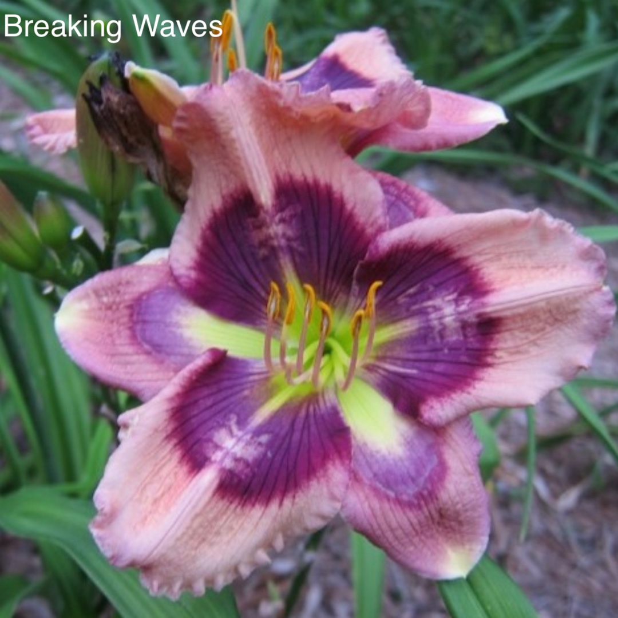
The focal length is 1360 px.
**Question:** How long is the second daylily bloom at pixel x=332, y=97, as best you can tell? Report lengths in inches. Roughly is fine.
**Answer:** 5in

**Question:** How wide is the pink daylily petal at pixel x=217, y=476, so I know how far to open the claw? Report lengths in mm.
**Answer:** 51mm

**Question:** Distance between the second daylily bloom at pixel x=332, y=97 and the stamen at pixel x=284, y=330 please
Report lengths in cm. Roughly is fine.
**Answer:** 6cm

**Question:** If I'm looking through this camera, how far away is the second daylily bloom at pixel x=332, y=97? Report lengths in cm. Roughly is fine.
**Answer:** 36cm

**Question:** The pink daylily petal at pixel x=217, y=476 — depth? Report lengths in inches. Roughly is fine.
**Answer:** 14in

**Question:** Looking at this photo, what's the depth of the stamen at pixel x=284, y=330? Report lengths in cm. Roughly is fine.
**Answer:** 37cm

